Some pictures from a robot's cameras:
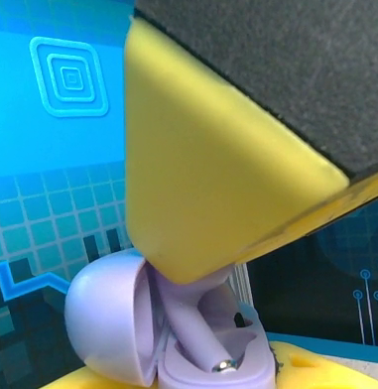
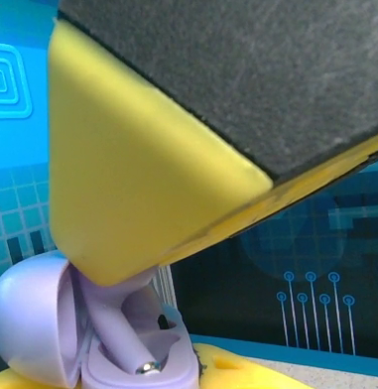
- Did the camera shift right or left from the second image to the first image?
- Left
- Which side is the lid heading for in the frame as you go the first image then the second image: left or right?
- Left
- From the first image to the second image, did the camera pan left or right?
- Right
